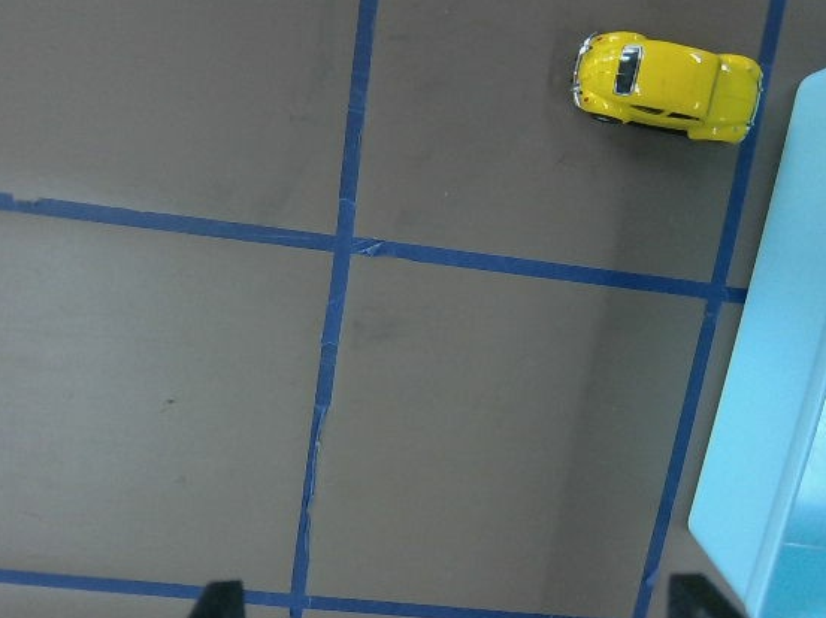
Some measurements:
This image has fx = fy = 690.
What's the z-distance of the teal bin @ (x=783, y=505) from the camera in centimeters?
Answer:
36.8cm.
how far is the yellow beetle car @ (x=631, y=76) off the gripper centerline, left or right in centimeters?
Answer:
Right 11.3cm.
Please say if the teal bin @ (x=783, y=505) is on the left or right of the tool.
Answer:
Right.
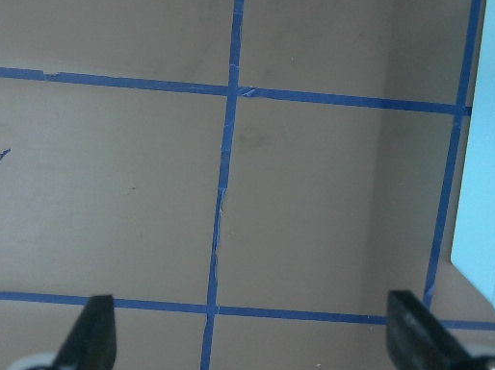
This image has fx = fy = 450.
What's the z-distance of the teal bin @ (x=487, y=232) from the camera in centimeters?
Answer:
42.4cm.
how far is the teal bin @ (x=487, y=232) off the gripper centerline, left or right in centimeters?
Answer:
Right 24.6cm.
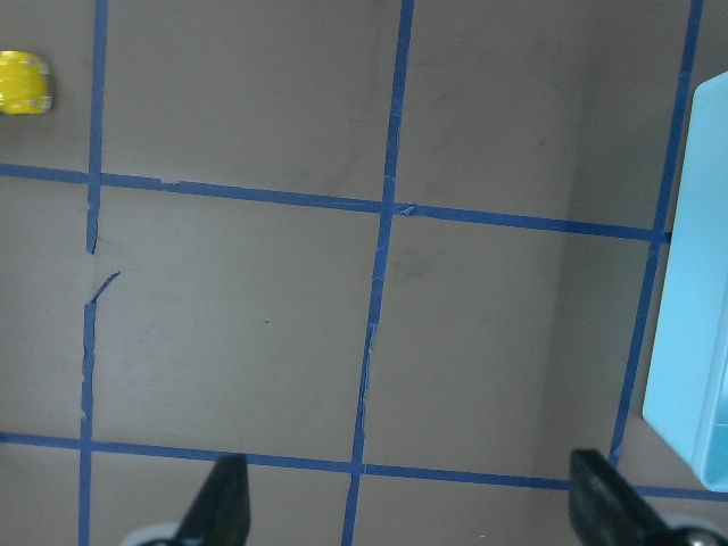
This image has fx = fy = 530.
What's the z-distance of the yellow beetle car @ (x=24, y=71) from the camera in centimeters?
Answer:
41.2cm.
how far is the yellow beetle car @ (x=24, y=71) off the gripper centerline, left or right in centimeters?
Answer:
Left 28.1cm.
